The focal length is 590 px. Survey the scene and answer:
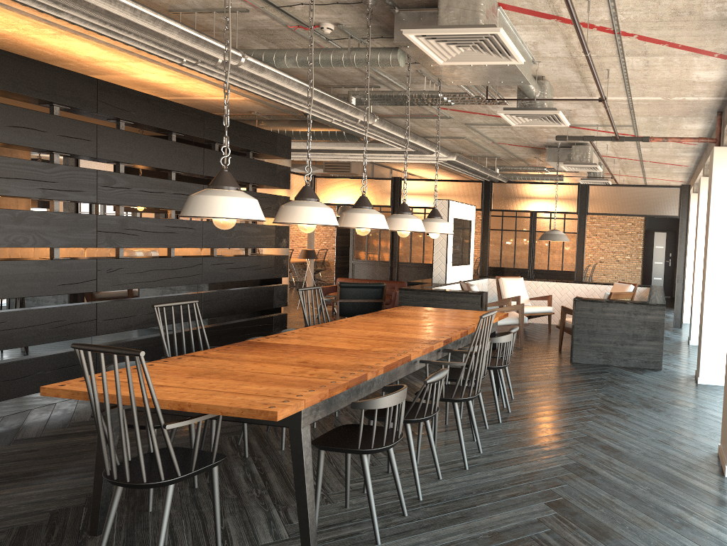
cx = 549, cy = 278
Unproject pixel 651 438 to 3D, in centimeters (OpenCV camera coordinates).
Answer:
(81, 127, 471)

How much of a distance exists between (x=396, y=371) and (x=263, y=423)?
0.98 m

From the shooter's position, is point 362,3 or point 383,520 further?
point 362,3

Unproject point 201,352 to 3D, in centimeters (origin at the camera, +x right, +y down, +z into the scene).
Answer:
(-203, 43, 344)

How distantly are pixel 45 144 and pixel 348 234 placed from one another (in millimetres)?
14088

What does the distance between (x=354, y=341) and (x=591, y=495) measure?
6.11 ft

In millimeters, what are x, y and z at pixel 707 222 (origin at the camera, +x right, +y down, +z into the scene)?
(1812, -649, 6839)

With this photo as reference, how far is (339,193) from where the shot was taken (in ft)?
41.3

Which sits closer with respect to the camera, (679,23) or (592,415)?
(679,23)

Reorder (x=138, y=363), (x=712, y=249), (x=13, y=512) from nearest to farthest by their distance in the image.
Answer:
1. (x=138, y=363)
2. (x=13, y=512)
3. (x=712, y=249)

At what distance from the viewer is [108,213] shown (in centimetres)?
1486

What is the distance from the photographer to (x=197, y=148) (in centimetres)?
618

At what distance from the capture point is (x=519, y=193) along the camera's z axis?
39.0 ft

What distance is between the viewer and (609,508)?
341 cm

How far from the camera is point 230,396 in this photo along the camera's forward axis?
256 centimetres

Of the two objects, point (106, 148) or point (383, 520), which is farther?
point (106, 148)

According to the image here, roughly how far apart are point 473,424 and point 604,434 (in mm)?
1150

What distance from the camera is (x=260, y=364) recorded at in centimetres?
319

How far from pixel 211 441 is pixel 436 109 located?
4793 mm

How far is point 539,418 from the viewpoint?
16.8 ft

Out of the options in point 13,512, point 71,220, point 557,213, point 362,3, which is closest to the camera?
point 13,512

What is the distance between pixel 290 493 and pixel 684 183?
12.2 metres

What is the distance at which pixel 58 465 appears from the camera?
3.67m
